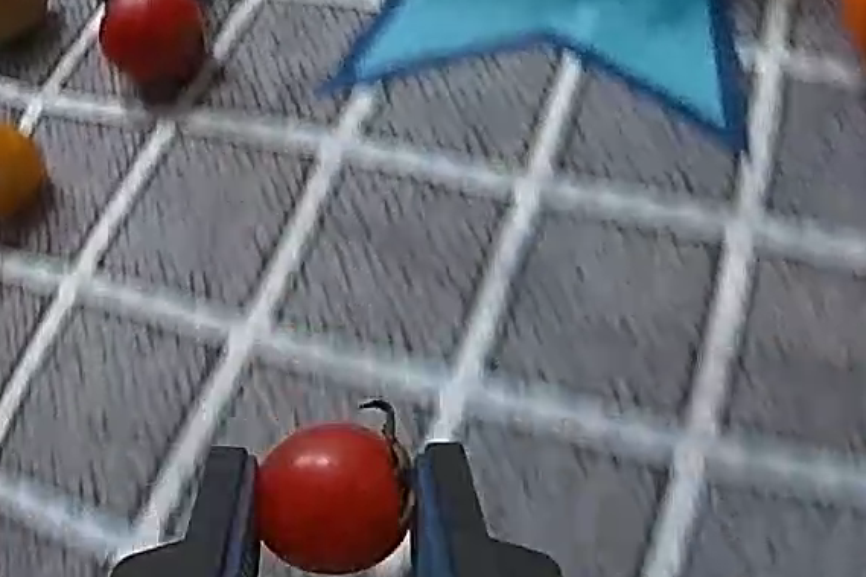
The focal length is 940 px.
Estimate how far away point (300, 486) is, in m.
0.112
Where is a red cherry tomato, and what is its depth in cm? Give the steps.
Position in the image: (334, 498)
Opposite edges: (307, 425), (360, 573)
Size in pixels = √((360 − 307)² + (573 − 425)²) = 157 px
True size ≈ 2.0 cm
Distance = focal length × true size / size in pixels = 940 × 2.0 / 157 = 12.0 cm
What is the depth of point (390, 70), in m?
0.192
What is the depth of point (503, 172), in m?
0.171
